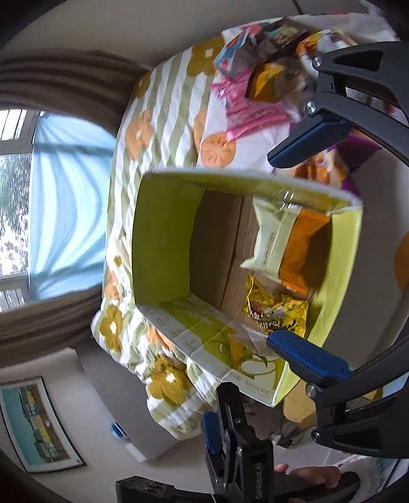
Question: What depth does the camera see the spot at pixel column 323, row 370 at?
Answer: roughly 6.3 centimetres

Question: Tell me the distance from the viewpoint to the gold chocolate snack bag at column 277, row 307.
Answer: roughly 27.3 centimetres

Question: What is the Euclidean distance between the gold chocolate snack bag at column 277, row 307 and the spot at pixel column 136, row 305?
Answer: roughly 26.7 centimetres

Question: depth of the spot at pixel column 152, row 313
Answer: roughly 35.0 centimetres

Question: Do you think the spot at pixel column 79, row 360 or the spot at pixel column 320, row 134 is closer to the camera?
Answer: the spot at pixel column 320, row 134

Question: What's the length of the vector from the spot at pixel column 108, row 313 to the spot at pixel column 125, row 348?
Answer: roughly 29.9 centimetres

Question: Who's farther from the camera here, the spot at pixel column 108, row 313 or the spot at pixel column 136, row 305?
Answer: the spot at pixel column 108, row 313

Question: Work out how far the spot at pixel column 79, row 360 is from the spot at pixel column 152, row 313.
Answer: roughly 144.0 centimetres

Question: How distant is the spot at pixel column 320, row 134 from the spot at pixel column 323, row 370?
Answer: roughly 10.7 centimetres

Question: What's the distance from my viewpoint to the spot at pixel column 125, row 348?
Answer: roughly 100.4 centimetres

